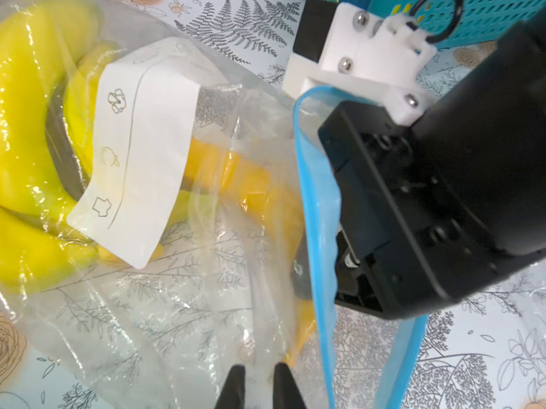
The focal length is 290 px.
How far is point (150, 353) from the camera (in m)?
0.18
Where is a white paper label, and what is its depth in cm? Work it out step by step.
Pixel: (140, 151)
Opposite edges: (93, 125), (186, 164)
Size in pixels = √((186 − 93)² + (164 − 125)²) = 101 px
True size ≈ 5.0 cm
Depth = focal length × true size ÷ size in pixels = 290 × 5.0 ÷ 101 = 14.4 cm
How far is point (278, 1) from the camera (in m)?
0.33
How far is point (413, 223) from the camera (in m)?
0.09
